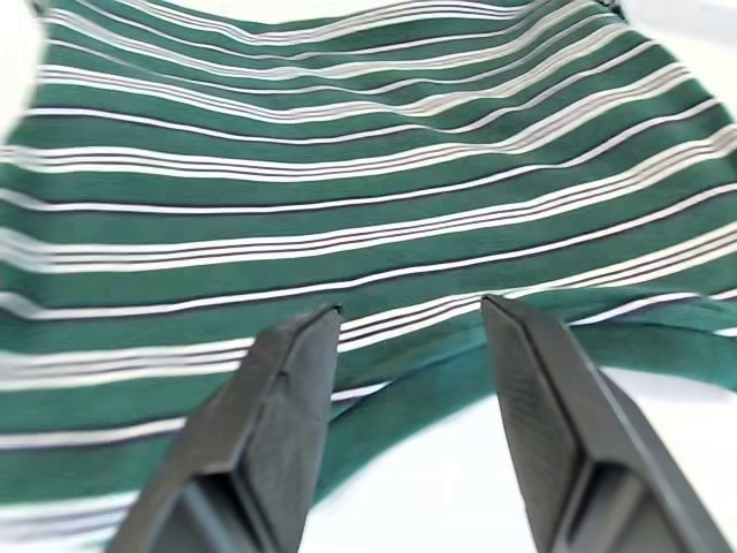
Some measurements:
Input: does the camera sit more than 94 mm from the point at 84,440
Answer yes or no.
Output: Yes
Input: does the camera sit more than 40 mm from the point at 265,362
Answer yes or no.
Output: Yes
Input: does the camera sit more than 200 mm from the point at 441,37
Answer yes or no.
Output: Yes
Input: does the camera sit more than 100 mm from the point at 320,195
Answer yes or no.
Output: Yes
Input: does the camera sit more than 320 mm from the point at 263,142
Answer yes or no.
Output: No
